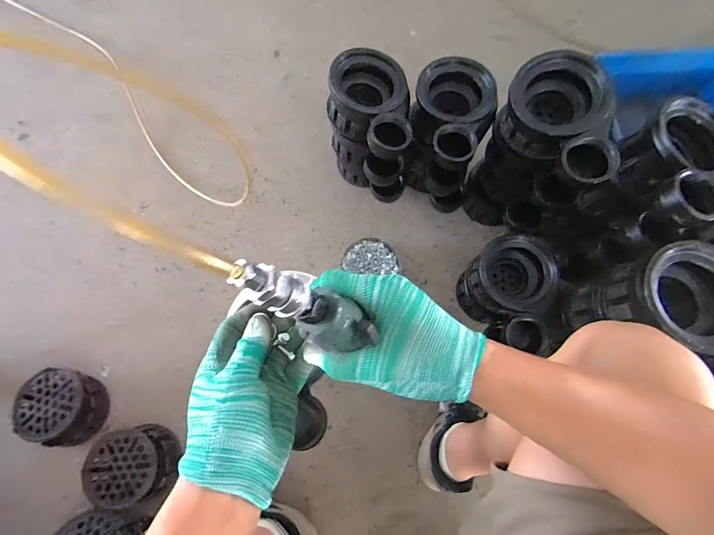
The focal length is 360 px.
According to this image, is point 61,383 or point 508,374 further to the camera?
point 61,383

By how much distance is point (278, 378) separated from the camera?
1.051ft

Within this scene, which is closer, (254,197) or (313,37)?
(254,197)

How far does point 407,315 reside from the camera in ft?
0.85

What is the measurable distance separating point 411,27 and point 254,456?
1.13m

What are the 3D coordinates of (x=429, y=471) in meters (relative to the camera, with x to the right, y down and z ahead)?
(0.134, 0.378, 0.668)

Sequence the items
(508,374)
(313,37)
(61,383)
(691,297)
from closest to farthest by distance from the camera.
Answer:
1. (508,374)
2. (691,297)
3. (61,383)
4. (313,37)

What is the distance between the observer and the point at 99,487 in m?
0.66

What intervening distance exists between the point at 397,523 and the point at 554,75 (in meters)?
0.86

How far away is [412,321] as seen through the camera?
259 mm

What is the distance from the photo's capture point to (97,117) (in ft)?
3.00

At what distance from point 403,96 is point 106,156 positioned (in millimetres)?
742

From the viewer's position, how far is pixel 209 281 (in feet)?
2.66

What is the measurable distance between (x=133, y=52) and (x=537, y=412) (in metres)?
1.24

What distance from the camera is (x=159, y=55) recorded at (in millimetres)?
985

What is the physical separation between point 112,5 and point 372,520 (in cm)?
144.9

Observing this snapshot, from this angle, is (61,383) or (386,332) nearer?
(386,332)

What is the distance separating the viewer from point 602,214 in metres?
0.65

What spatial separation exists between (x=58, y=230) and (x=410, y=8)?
42.56 inches

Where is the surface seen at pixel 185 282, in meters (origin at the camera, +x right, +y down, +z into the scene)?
(-0.386, 0.035, 0.815)

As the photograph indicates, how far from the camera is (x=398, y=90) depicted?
2.189ft

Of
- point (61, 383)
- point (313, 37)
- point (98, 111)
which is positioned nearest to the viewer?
point (61, 383)

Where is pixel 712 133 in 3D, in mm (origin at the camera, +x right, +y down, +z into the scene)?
(546, -207, 555)
